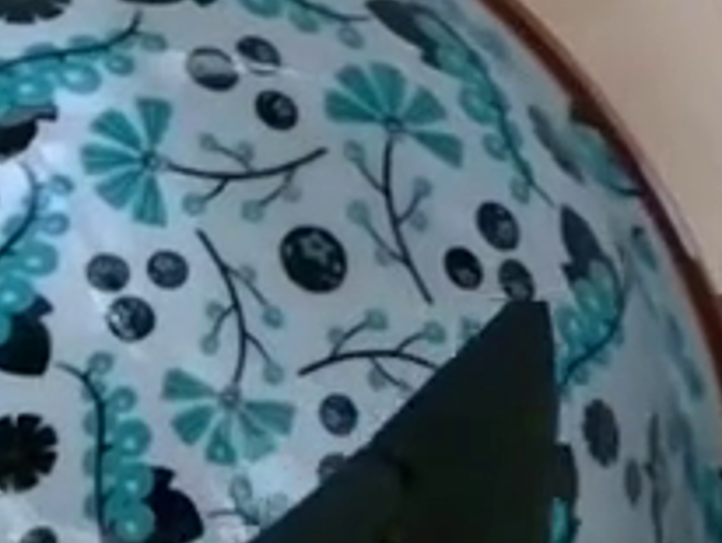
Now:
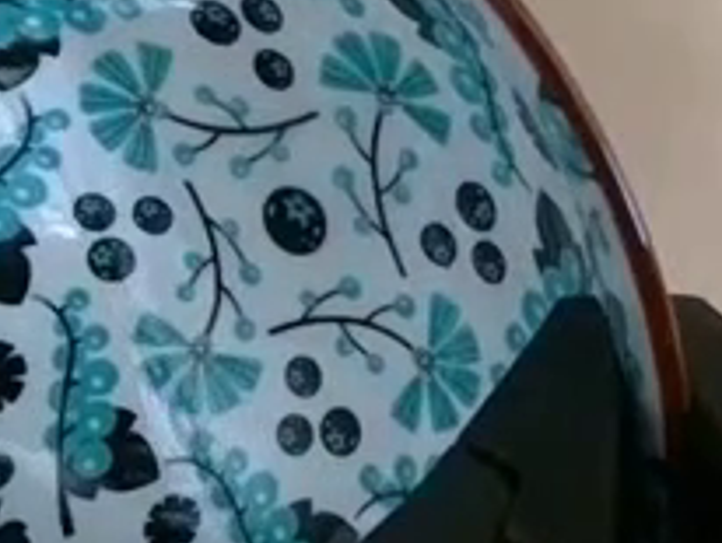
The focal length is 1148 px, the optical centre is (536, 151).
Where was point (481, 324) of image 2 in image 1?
hidden
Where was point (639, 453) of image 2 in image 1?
on the gripper
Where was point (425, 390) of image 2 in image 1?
hidden
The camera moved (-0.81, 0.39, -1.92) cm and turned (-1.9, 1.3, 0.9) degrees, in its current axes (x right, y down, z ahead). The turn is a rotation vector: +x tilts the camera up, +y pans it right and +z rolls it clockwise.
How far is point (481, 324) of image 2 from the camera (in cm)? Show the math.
Match in image 1: hidden, so can't triangulate
Estimated depth ≈ 13.2 cm
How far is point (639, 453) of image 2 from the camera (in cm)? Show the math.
Match in image 1: it moves with the camera, so can't triangulate
Estimated depth ≈ 8.9 cm
